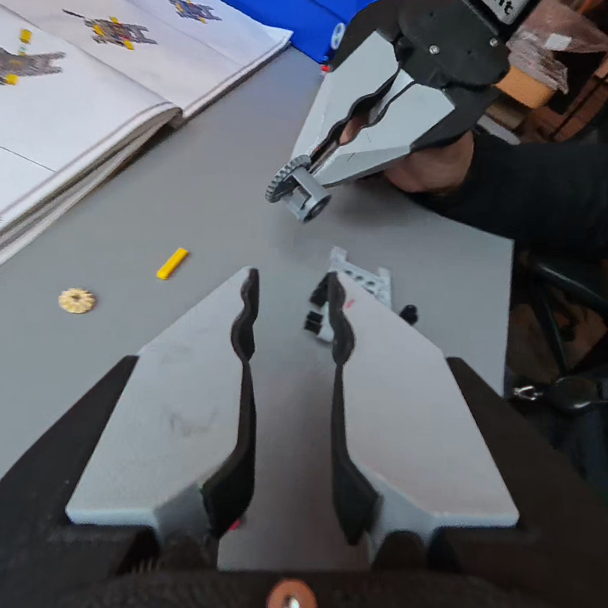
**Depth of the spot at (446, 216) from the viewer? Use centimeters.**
about 38.0 centimeters

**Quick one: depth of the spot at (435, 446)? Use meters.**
about 0.074 meters

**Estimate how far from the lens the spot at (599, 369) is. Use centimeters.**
about 33.9 centimeters

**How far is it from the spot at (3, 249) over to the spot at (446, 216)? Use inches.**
about 12.9 inches

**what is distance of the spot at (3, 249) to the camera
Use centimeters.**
about 18.5 centimeters

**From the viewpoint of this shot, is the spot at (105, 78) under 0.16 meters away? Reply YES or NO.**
NO

